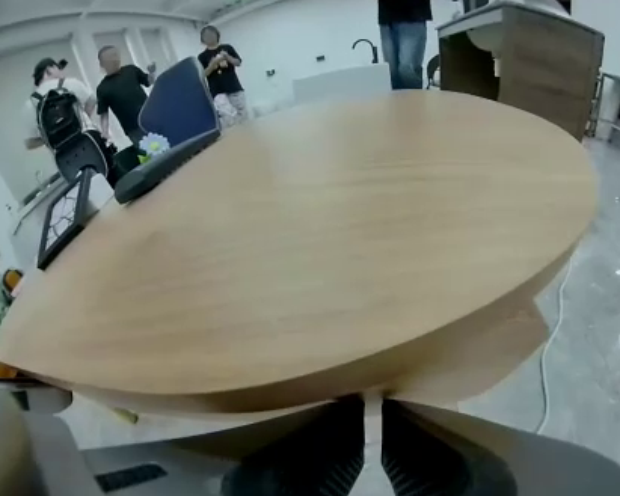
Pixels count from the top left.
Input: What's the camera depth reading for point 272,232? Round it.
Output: 8 centimetres.
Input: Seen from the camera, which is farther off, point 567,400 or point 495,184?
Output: Point 567,400.
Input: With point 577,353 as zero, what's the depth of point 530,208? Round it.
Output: -19 centimetres.
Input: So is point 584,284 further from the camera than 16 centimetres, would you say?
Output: Yes.
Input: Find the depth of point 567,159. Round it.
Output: 6 centimetres.
